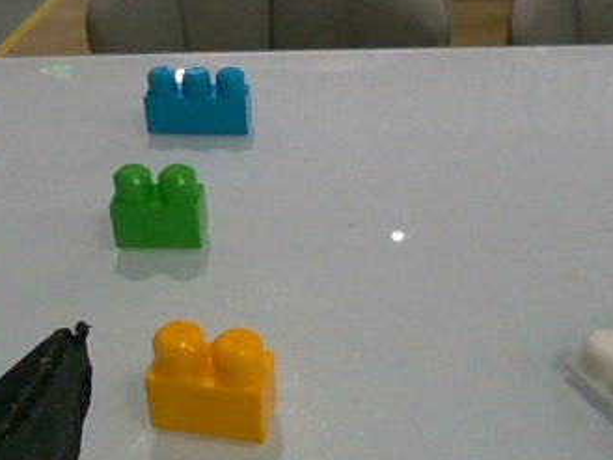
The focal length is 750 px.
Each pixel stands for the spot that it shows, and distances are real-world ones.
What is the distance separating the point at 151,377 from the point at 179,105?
34.2 centimetres

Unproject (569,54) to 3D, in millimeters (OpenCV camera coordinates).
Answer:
(306, -204, 850)

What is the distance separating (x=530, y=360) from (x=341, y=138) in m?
0.301

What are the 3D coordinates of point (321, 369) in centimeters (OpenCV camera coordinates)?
(0.9, 8.3, 45.5)

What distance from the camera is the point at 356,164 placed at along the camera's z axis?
25.59 inches

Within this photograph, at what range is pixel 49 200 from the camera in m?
0.613

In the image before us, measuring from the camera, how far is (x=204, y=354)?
39.0cm

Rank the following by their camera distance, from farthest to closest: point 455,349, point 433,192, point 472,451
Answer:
point 433,192, point 455,349, point 472,451

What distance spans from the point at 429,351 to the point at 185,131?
0.339 metres

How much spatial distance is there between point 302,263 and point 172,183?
0.109m

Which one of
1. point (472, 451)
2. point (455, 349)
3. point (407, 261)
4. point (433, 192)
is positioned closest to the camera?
point (472, 451)

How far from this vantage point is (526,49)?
86.1 centimetres

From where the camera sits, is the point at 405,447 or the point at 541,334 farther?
the point at 541,334

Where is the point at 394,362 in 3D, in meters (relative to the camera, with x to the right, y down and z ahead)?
(0.053, 0.079, 0.459)

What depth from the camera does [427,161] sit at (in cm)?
65.6

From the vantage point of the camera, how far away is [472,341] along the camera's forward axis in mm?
473

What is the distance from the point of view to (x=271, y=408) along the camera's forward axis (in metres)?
0.416

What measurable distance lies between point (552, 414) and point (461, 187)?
24.1cm

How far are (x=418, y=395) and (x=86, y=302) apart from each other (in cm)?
22.9

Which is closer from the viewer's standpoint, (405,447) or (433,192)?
(405,447)

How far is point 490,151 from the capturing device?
0.667 m

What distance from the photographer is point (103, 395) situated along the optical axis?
1.442ft

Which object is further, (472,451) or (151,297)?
(151,297)
